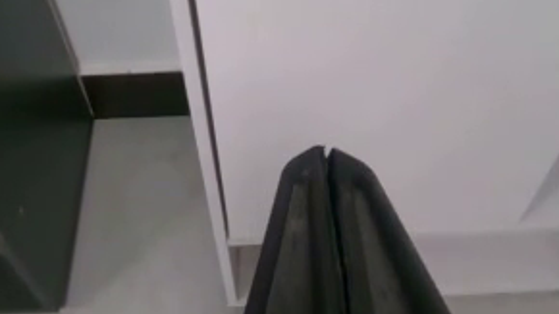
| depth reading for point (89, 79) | 28.2 inches. |
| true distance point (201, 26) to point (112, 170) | 16.7 inches. |
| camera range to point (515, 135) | 16.1 inches. |
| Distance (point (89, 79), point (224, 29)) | 17.1 inches. |
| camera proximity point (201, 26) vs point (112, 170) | Point (201, 26). |
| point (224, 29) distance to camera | 12.7 inches. |
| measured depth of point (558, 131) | 16.0 inches. |
